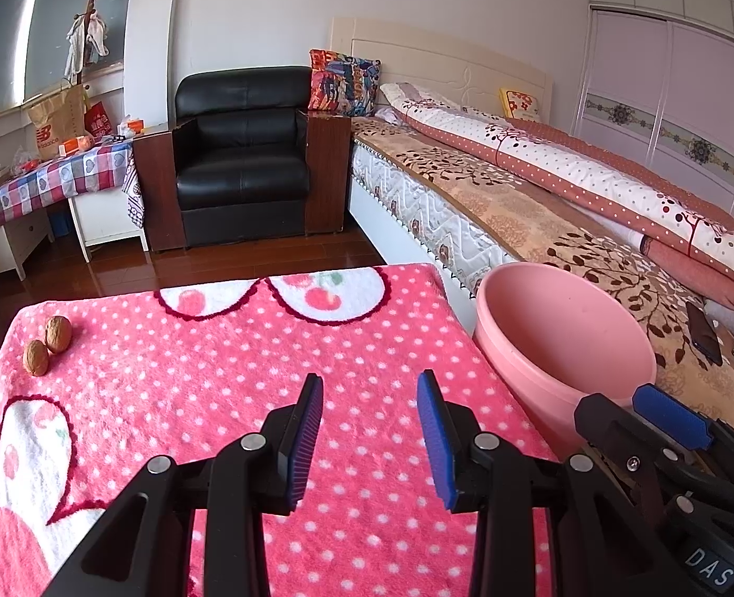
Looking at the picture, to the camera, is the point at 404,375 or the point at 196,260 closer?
the point at 404,375

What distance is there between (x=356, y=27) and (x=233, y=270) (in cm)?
148.6

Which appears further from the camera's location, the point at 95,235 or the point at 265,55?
the point at 265,55

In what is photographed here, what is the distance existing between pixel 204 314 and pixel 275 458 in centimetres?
24.3

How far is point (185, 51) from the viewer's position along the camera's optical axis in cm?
120.1

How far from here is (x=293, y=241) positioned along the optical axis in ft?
4.548

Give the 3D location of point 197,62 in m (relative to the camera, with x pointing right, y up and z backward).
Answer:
(-0.952, 1.320, -1.268)

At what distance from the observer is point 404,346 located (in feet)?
0.924

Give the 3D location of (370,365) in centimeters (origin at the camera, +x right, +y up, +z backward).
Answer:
(0.3, -5.5, -26.4)

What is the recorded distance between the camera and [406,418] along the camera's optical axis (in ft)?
0.741

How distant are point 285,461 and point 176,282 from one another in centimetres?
126.5

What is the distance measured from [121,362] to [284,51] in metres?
1.866

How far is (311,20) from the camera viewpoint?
51.37 inches

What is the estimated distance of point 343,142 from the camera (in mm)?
1208

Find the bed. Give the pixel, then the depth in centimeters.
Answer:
(551,204), 63.3 centimeters

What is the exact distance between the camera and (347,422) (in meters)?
0.220

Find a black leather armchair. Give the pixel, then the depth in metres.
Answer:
(242, 161), 1.187 metres

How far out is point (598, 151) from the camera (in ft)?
4.248
